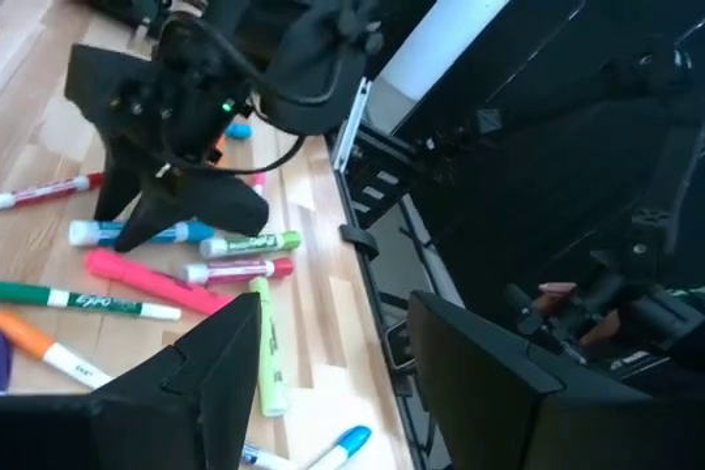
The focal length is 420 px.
Relative to my fingers, the red marker seen at (34,195) is on my left.
Measured from the fingertips in the gripper frame, the yellow-green marker seen at (269,374) lies 0.034 meters to the left, 0.152 meters down and 0.172 meters forward.
Before approaching the blue marker seen at (354,438), the arm must first move 0.032 meters to the right and 0.210 meters down.
